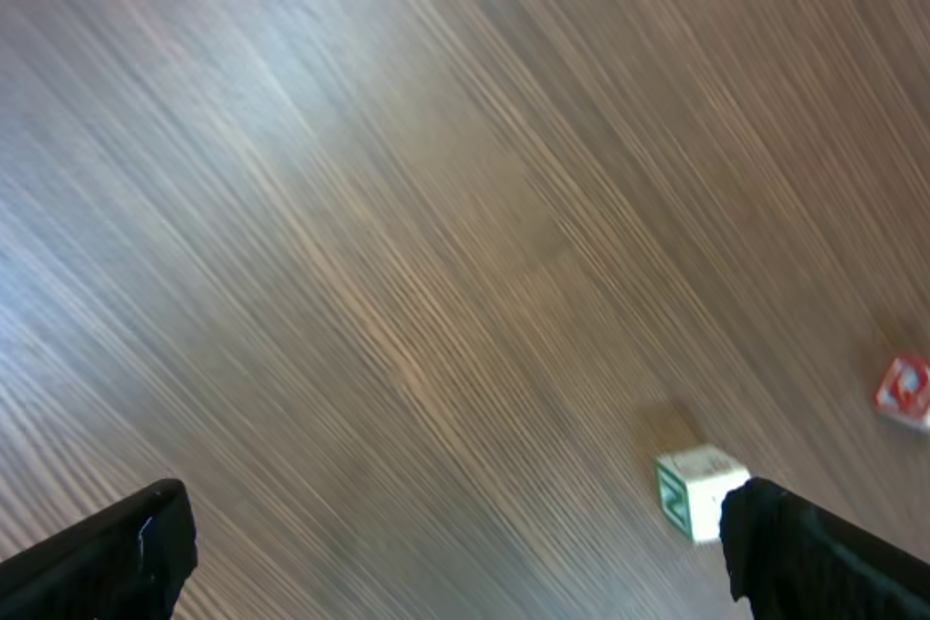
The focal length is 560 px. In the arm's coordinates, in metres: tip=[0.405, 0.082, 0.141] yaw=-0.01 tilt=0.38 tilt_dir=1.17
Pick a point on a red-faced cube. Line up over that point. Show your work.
Red-faced cube: at (925, 395)
Where the gripper would land: (414, 351)
Offset right in the picture ~ 0.237 m
Offset up in the picture ~ -0.022 m
Picture right, in the arm's axes = (cos(yaw), sin(yaw)) = (cos(-0.01), sin(-0.01)) = (1.000, -0.010)
Picture up, in the arm's axes = (-sin(yaw), cos(yaw)) = (0.010, 1.000)
Move = offset right * picture right + offset up * picture up = 0.237 * (1.000, -0.010) + (-0.022) * (0.010, 1.000) = (0.237, -0.024) m
Goal = tip + move = (0.405, 0.082) + (0.237, -0.024) = (0.642, 0.058) m
Distance to move = sqrt(0.237**2 + (-0.024)**2) = 0.238 m
Lined up before the move (within 0.02 m)? 0.238 >= 0.02, so no
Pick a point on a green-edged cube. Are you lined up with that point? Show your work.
Green-edged cube: at (700, 488)
Where the gripper would land: (414, 351)
Offset right in the picture ~ 0.123 m
Offset up in the picture ~ -0.059 m
Picture right, in the arm's axes = (cos(yaw), sin(yaw)) = (cos(-0.01), sin(-0.01)) = (1.000, -0.010)
Picture up, in the arm's axes = (-sin(yaw), cos(yaw)) = (0.010, 1.000)
Move = offset right * picture right + offset up * picture up = 0.123 * (1.000, -0.010) + (-0.059) * (0.010, 1.000) = (0.122, -0.060) m
Goal = tip + move = (0.405, 0.082) + (0.122, -0.060) = (0.527, 0.022) m
Distance to move = sqrt(0.122**2 + (-0.060)**2) = 0.136 m
Lined up (within 0.02 m)? 0.136 >= 0.02, so no
